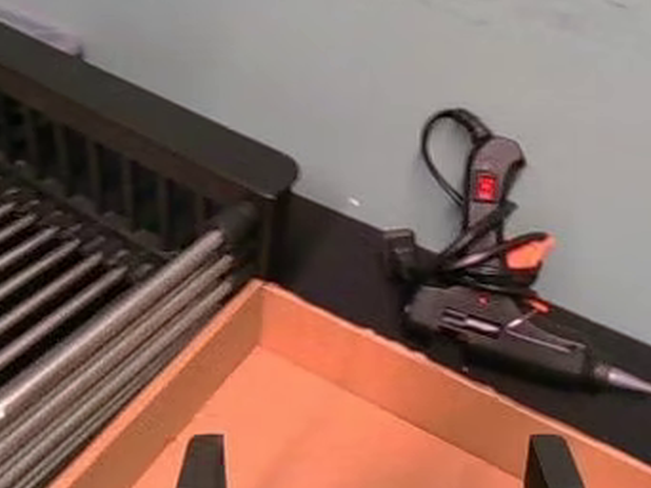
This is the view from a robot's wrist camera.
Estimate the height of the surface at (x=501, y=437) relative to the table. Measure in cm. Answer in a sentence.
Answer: Its height is 1.9 cm.
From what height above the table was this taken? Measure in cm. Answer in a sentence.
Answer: It's 27.8 cm up.
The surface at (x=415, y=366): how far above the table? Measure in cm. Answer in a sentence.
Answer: Its height is 3.5 cm.
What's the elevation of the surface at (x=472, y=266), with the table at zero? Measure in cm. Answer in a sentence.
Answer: Its height is 4.8 cm.
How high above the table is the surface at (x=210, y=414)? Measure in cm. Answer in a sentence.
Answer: Its height is 0.0 cm.
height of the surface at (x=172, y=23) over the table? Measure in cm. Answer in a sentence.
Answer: Its height is 8.1 cm.
